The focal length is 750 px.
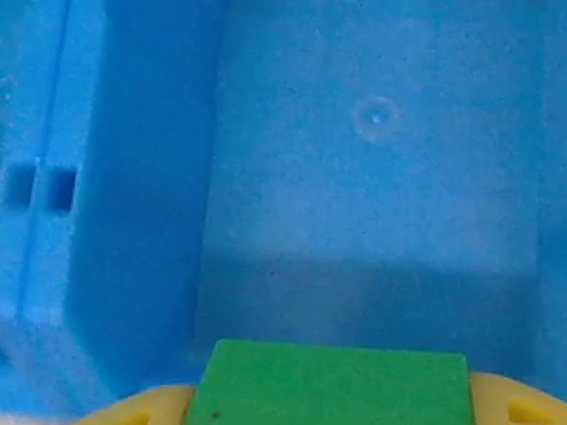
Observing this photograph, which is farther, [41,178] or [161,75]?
[161,75]

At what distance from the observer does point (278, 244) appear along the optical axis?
0.941 feet

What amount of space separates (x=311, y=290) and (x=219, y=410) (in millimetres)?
201

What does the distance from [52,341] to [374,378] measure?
12.6 cm

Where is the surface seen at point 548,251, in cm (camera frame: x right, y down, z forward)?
(9.1, 1.3, 25.4)

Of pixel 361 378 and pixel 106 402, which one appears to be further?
pixel 106 402

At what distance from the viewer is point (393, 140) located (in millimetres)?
284

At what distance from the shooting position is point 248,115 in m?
0.294

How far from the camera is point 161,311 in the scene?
9.96 inches

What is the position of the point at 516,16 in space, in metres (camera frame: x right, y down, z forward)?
(0.090, -0.076, 0.281)

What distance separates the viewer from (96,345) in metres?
0.204

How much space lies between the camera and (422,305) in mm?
276

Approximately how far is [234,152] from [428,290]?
90mm

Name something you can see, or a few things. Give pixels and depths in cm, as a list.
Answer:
- green brick (328, 420): 8.1 cm

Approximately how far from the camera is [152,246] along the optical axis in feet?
0.780

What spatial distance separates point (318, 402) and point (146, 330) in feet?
0.537

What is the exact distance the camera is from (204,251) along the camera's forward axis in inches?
11.44

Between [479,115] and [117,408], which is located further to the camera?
[479,115]
